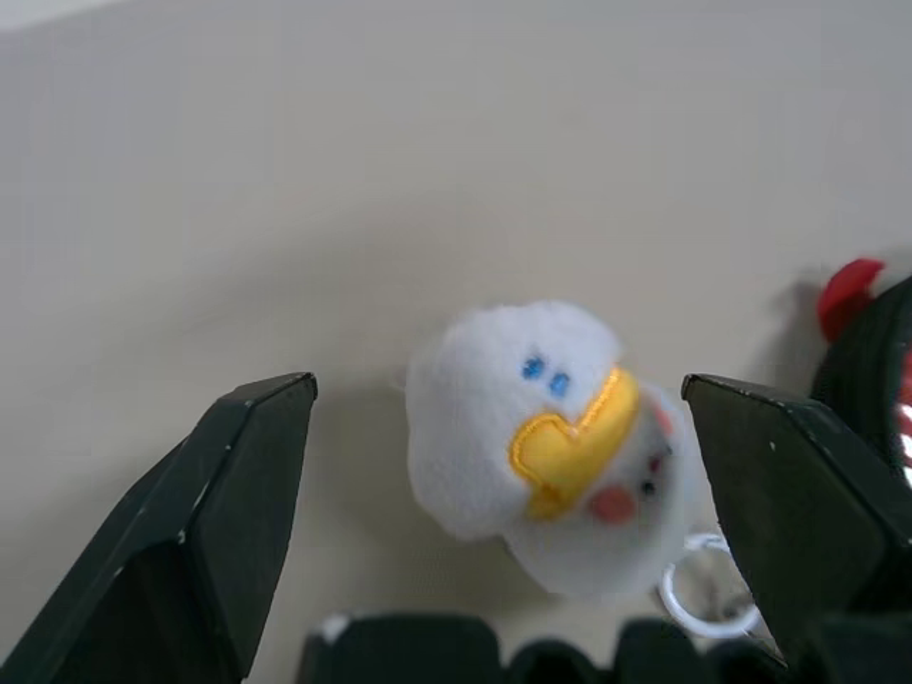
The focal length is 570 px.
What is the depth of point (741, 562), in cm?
8.2
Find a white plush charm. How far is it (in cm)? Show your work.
Pixel: (547, 441)
Edge pixels: (438, 340), (664, 567)
Size in the image = √((664 - 438)² + (567 - 340)²) = 320 px
True size ≈ 6.4 cm
Depth = focal length × true size / size in the image = 570 × 6.4 / 320 = 11.4 cm
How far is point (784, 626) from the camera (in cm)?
7.2
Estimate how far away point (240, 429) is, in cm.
7.3
